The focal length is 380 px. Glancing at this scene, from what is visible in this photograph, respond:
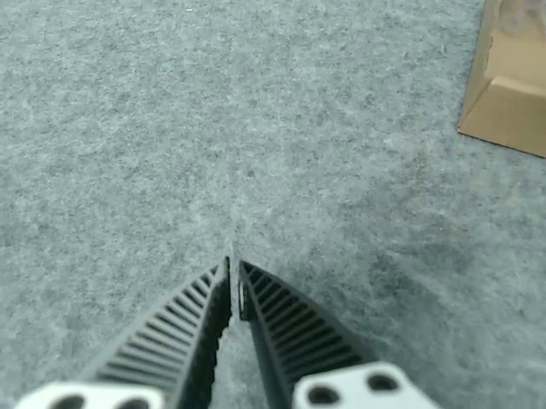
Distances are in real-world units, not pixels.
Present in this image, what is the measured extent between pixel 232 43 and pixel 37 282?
6.73 inches

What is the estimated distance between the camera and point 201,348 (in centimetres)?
9.0

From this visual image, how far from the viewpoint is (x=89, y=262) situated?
18.0cm

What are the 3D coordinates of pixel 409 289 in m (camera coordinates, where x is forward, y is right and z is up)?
(0.168, 0.060, -0.036)

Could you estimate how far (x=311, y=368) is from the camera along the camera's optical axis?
0.082 meters

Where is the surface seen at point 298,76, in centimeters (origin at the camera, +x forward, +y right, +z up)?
(22.3, 1.5, 7.6)

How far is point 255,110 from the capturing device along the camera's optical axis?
0.702ft

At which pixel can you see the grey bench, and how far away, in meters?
(171, 127), 0.213 meters

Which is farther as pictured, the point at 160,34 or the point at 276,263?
the point at 160,34

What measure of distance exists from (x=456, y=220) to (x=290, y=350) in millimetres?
126

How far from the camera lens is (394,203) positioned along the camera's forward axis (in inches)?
7.30

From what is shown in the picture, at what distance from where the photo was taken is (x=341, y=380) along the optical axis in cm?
7.3

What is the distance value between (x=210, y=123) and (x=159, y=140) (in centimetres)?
2.9

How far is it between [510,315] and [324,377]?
12.5cm

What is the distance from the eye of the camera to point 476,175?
0.622ft

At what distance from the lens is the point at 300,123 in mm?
208

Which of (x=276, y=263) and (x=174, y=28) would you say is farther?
(x=174, y=28)
